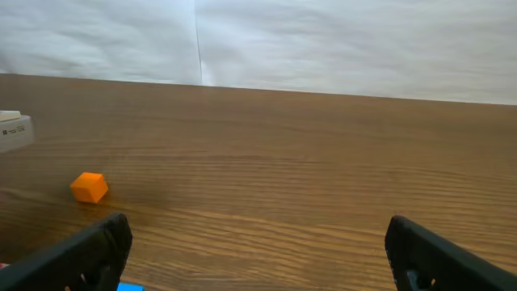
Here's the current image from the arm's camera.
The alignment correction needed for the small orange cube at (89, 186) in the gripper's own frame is 0.207 m to the left and 0.117 m down.
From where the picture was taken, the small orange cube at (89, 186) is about 0.318 m away.
